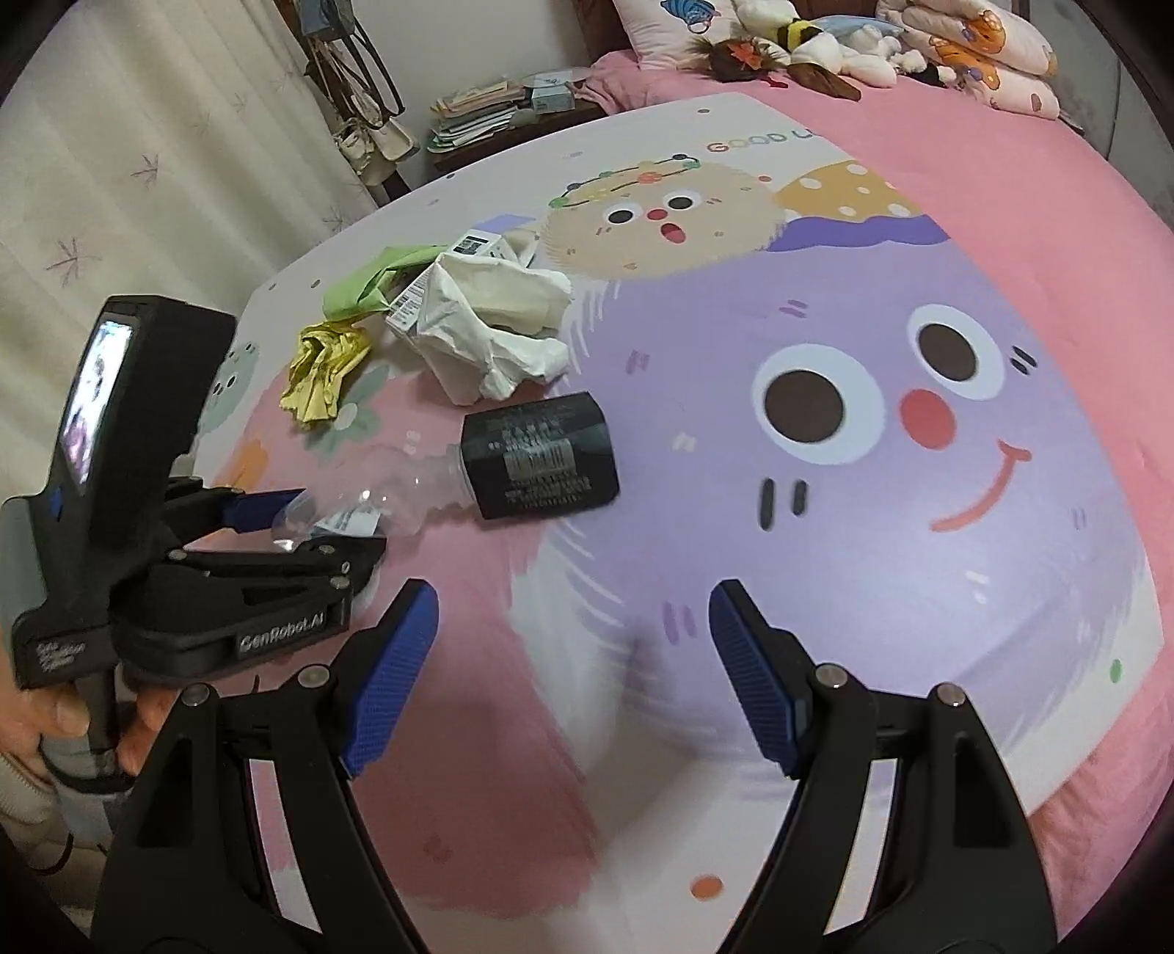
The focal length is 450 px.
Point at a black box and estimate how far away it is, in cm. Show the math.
Location: (540, 456)
Opposite edges: (465, 474), (612, 446)
Size in pixels = √((612 − 465)² + (474 − 446)²) = 150 px
Real size ≈ 6.7 cm
Distance from the camera = focal length × real size ÷ size in pixels = 450 × 6.7 ÷ 150 = 20.1 cm
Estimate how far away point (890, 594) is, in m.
0.157
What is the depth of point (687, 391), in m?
0.228
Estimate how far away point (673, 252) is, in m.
0.280
